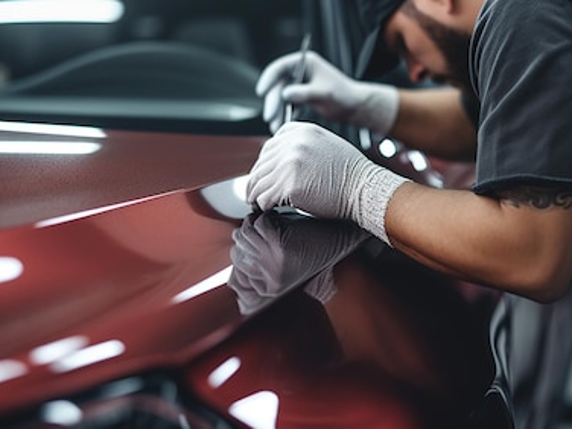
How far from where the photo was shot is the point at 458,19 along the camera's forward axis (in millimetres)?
1251

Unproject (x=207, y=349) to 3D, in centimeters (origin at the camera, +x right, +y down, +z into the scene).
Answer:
(-7, 12, 78)

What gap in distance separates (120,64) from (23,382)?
3.73ft

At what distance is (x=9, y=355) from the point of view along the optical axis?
70 centimetres

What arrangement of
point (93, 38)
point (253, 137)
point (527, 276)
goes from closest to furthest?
point (527, 276) < point (253, 137) < point (93, 38)

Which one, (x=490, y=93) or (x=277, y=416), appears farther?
(x=490, y=93)

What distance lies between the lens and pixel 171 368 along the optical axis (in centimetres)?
75

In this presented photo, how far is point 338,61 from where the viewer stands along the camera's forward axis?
176 centimetres

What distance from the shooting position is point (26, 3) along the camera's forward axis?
1.86 m

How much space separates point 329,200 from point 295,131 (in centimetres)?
11

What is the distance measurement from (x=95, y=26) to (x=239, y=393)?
4.43 ft

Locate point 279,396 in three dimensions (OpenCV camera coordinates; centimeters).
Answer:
(-1, 17, 80)

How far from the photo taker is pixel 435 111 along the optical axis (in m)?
1.81

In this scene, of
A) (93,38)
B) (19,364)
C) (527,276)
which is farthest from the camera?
(93,38)

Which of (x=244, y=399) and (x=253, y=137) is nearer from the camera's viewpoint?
(x=244, y=399)

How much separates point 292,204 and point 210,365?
15.8 inches

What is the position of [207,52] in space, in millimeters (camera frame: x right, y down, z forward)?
(-161, -333, 1770)

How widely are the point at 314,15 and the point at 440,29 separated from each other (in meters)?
0.47

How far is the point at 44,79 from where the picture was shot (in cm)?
171

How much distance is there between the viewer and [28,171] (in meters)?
1.08

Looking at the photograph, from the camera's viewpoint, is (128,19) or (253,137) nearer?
(253,137)

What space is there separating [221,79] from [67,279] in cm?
92

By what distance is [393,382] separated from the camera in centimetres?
89
